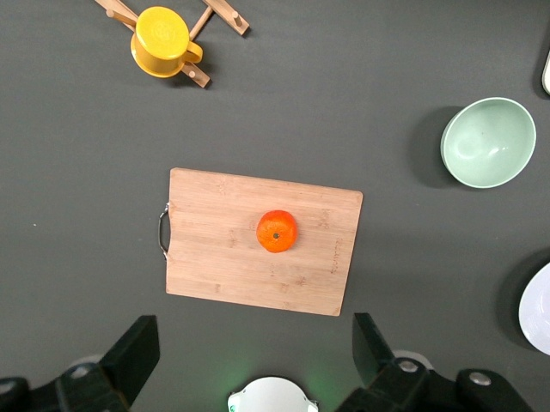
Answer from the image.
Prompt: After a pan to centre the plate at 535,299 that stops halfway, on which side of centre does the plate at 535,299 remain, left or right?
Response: Right.

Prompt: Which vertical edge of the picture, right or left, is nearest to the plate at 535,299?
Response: Right.

